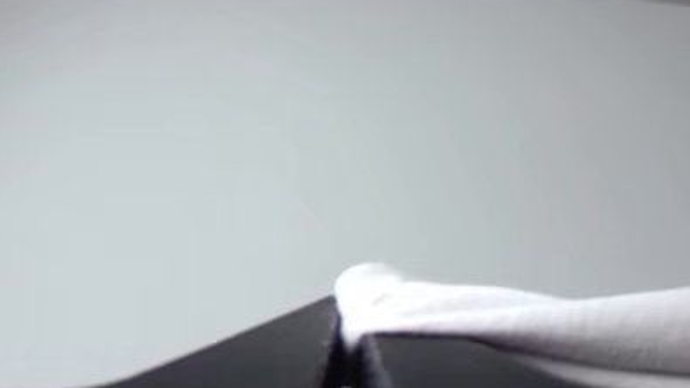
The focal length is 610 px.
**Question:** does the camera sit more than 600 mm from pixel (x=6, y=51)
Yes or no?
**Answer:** Yes.

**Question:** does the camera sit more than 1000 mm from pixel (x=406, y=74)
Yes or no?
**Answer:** No.

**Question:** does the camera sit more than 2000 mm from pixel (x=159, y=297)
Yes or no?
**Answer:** No.

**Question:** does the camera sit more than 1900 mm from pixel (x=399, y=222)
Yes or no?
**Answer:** No.

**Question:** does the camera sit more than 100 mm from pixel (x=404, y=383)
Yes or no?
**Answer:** No.

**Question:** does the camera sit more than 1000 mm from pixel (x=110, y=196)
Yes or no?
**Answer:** No.

